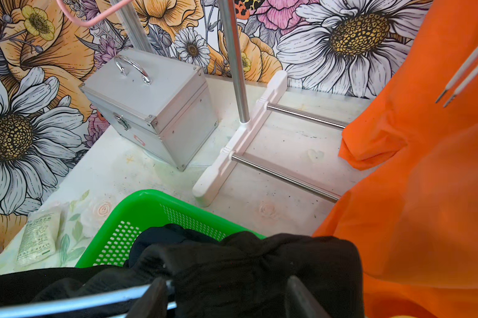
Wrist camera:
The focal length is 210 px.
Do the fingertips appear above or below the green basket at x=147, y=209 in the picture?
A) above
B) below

B

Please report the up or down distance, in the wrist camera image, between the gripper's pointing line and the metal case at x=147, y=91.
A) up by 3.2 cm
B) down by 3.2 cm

A

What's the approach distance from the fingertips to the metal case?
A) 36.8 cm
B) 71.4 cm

A

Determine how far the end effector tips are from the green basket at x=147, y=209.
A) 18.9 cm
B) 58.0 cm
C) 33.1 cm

C

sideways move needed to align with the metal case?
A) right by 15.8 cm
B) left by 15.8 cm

B

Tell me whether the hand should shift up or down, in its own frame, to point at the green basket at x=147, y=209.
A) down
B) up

A

